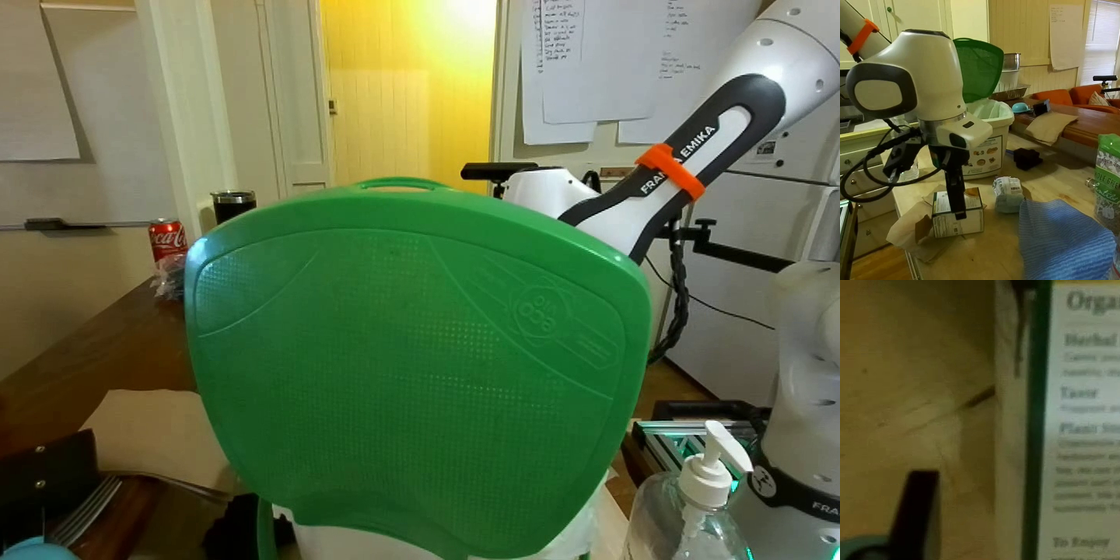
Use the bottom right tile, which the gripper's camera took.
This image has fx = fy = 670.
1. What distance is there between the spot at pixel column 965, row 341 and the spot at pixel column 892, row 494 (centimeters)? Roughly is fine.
Best guess: 6 centimeters.
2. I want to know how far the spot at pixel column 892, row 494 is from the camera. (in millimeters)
Close to 235 millimeters.
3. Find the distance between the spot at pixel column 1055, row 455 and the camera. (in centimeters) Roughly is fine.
The depth is 16 centimeters.
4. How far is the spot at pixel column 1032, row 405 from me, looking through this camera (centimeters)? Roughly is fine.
15 centimeters, roughly.
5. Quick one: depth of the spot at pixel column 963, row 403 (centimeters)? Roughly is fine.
22 centimeters from the camera.
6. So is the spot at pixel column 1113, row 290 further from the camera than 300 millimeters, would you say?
Nope.
